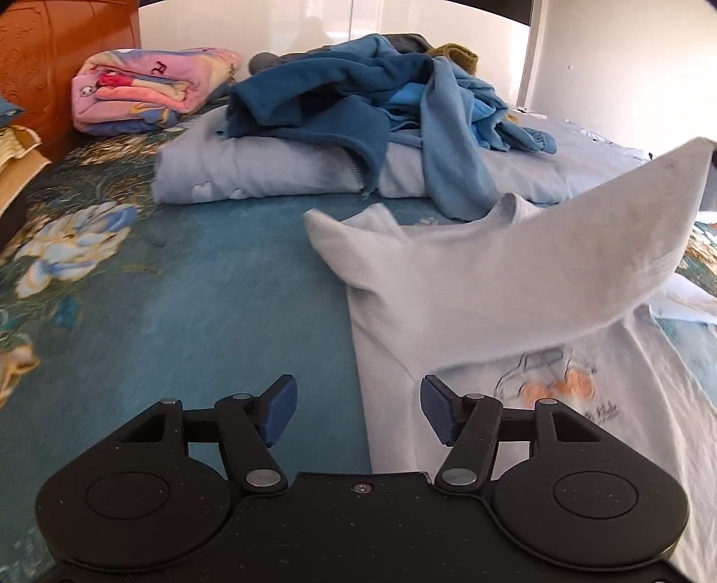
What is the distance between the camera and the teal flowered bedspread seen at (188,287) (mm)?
The distance from the camera to the teal flowered bedspread seen at (188,287) is 237 millimetres.
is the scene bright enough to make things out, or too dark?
bright enough
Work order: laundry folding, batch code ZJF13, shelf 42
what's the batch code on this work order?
ZJF13
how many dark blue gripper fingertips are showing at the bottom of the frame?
There are two dark blue fingertips.
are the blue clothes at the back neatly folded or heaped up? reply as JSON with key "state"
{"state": "heaped up"}
